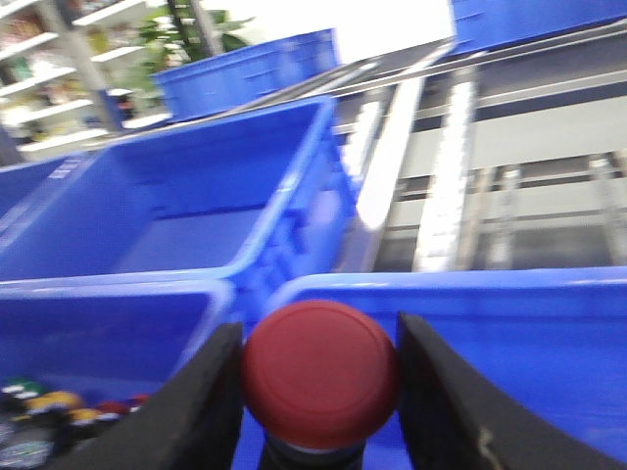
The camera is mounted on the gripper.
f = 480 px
Q: Any idea how wide the dark red button is in centimetres?
A: 3.1 centimetres.
Q: What distance is the dark red button from the camera at in centimetres?
A: 9.6 centimetres.
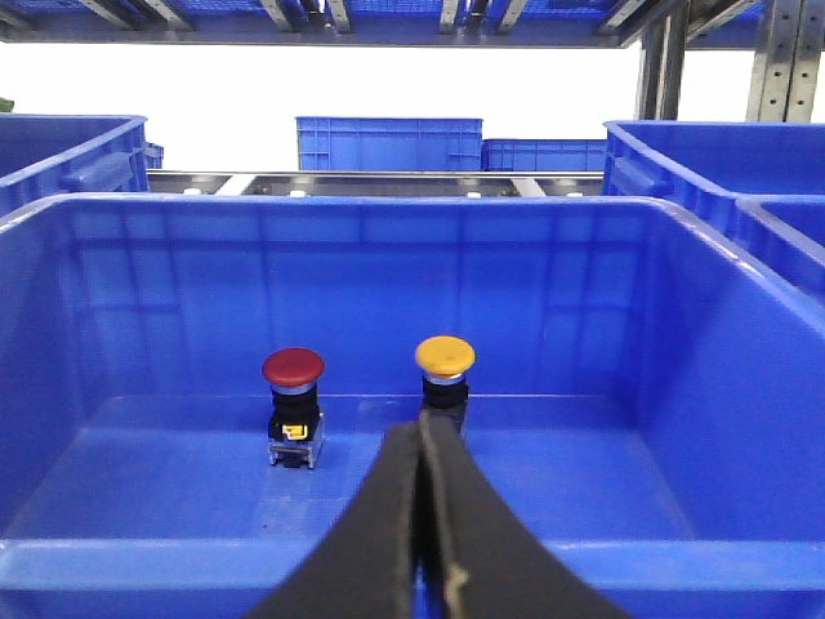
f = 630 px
Q: Any idea how wide the red button seen at <293, 368> is in centimetres?
A: 3.8 centimetres.
Q: What distance is the yellow button seen at <445, 355> from the camera at in centimetres?
A: 40.8 centimetres.
